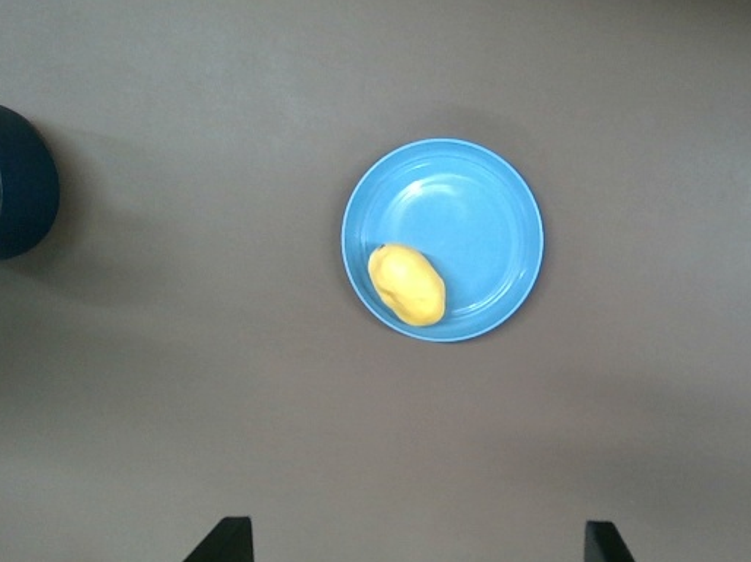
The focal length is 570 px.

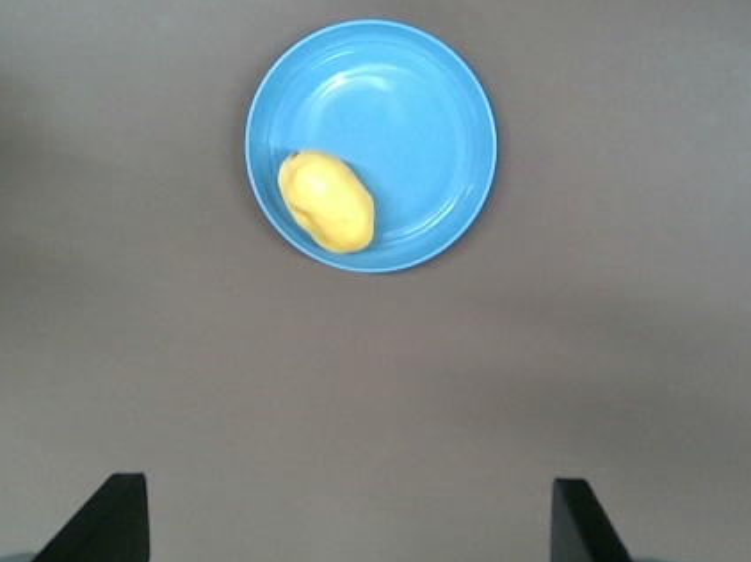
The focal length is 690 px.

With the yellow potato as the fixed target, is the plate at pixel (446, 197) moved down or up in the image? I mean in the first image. down
